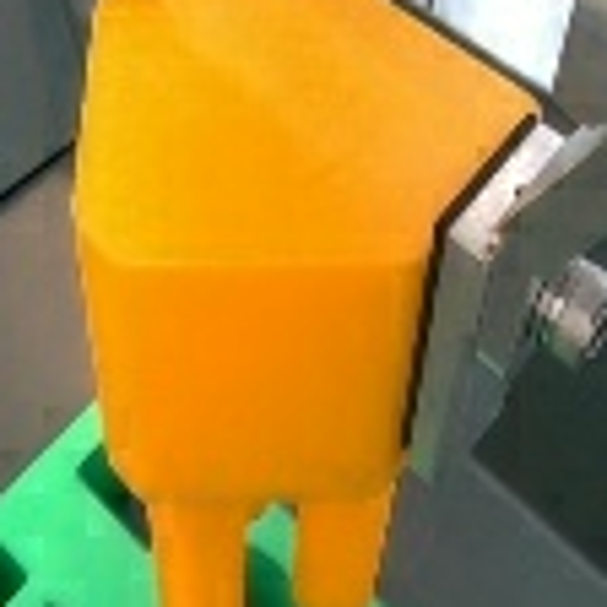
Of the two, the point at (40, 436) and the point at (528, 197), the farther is the point at (40, 436).
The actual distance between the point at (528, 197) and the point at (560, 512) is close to 37.3 cm.
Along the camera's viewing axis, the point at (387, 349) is 11.8 cm out.
